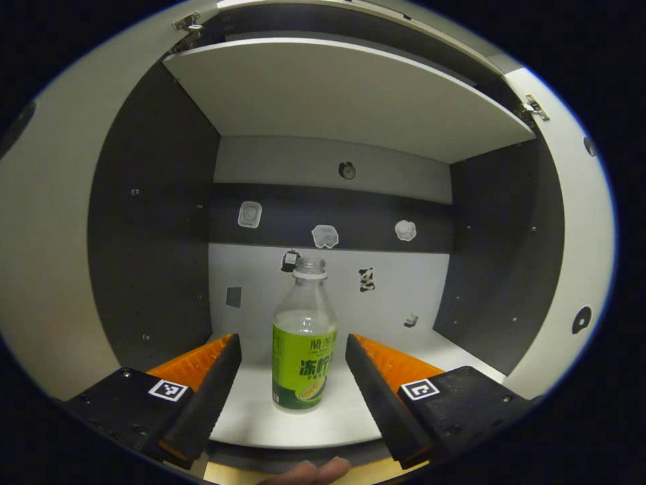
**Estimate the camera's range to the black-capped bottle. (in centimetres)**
Not in view

